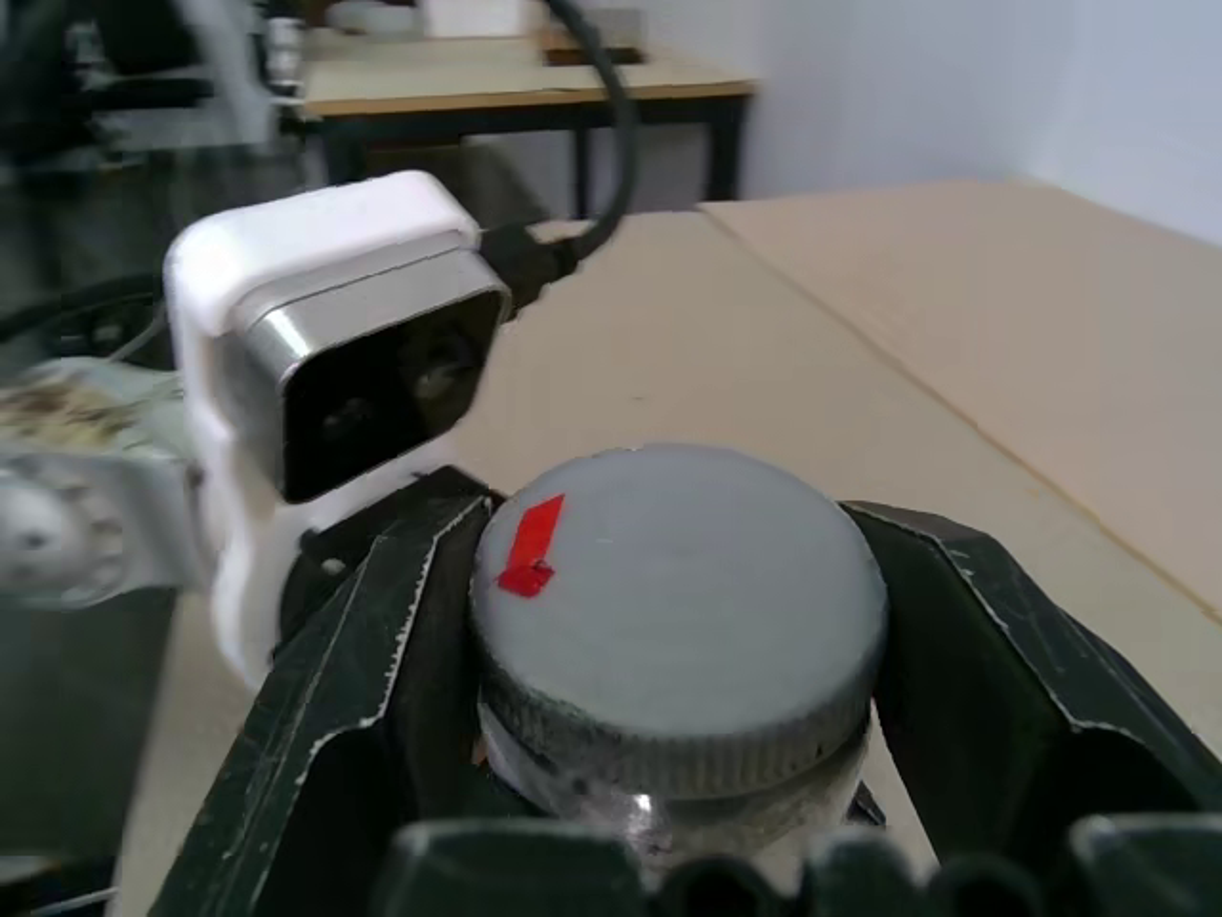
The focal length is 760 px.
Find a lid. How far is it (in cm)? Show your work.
Location: (678, 608)
Endpoints: (474, 621), (883, 621)
Span in the image = 883 - 474 = 409 px
True span: about 4.3 cm
Depth = focal length * true span / span in the image = 760 * 4.3 / 409 = 8.0 cm
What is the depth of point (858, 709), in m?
0.076
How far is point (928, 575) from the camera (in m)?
0.076
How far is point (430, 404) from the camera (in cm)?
13.8
